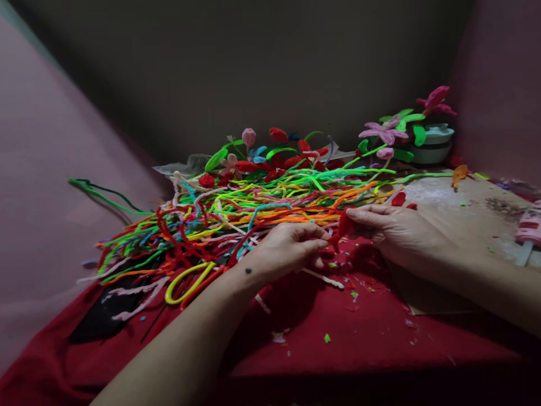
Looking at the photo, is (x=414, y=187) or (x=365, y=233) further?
(x=414, y=187)

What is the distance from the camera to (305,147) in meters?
0.39

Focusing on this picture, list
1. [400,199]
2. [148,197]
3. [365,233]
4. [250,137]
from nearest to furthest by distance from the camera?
[365,233], [400,199], [250,137], [148,197]

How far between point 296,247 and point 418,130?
399 millimetres

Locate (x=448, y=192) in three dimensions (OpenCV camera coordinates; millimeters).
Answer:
(334, -25, 289)

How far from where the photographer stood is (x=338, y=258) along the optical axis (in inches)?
10.16

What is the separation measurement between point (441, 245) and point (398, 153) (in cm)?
31.6

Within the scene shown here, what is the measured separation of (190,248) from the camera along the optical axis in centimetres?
33.0

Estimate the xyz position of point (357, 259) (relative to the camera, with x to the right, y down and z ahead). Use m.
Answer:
(0.127, 0.111, 0.245)

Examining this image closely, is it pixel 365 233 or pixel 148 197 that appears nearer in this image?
pixel 365 233

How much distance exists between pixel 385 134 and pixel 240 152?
346 mm

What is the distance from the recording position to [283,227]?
8.11 inches

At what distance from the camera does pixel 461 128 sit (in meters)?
0.33

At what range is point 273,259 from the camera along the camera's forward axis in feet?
0.58

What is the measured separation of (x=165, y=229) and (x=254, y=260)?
0.24 metres

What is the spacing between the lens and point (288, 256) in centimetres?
18.0

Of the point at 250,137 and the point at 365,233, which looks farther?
the point at 250,137

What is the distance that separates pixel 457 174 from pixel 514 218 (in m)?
0.15

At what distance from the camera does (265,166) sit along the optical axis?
41.1 centimetres

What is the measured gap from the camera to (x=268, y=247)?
188mm

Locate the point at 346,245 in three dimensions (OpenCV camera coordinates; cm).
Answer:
(12.3, 9.1, 27.1)

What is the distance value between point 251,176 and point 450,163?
46.1cm

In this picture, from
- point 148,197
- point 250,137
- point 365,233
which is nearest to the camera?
point 365,233
